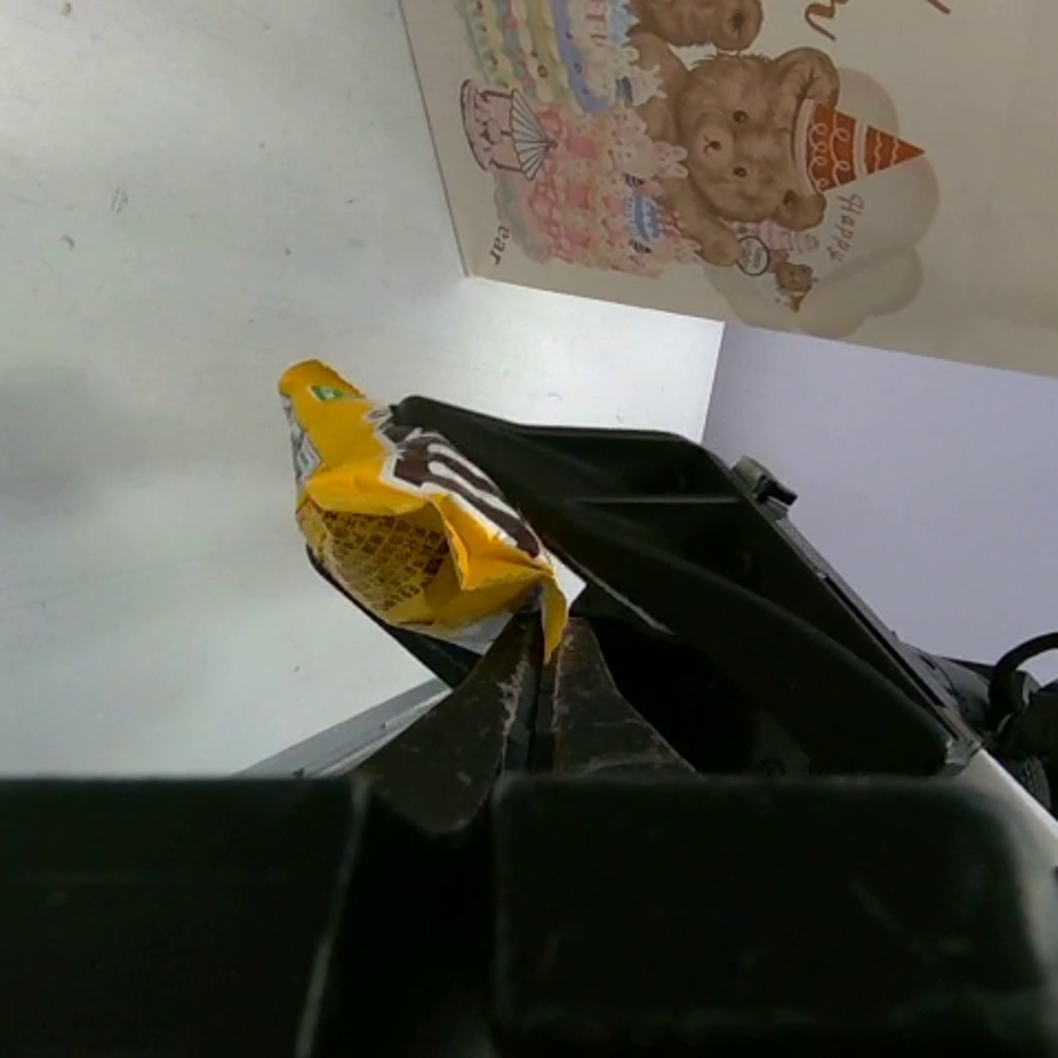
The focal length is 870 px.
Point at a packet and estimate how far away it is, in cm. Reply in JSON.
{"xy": [402, 519], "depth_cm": 14.7}
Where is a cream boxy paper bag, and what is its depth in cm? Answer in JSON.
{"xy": [935, 177], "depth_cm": 26.5}
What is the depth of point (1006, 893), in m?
0.032
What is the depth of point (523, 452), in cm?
17.6
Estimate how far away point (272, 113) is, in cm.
27.7
